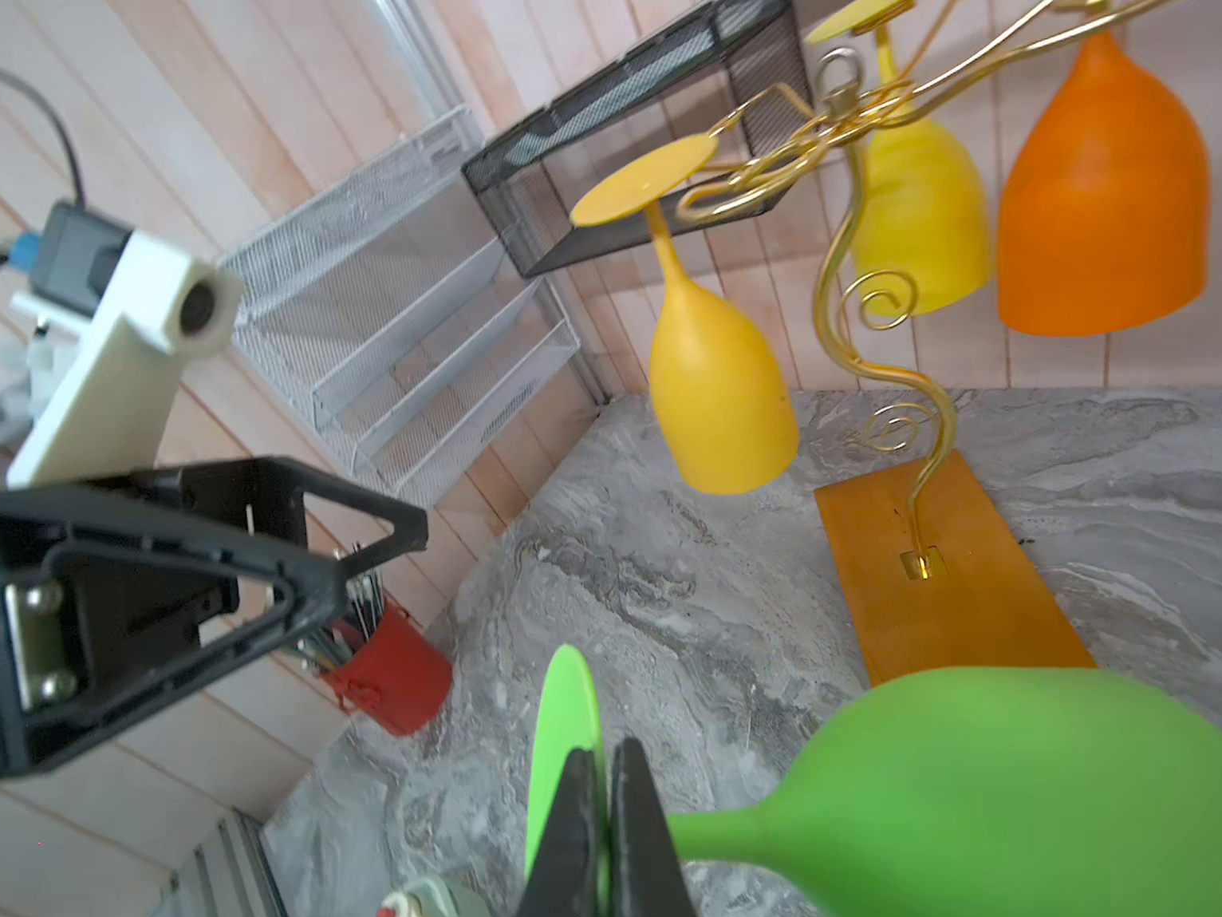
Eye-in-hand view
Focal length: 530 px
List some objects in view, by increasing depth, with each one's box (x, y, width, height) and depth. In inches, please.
1. yellow wine glass: [571, 134, 227, 361], 11.7 in
2. yellow wine glass: [806, 0, 187, 313], 12.7 in
3. red utensil cup: [323, 603, 129, 134], 21.6 in

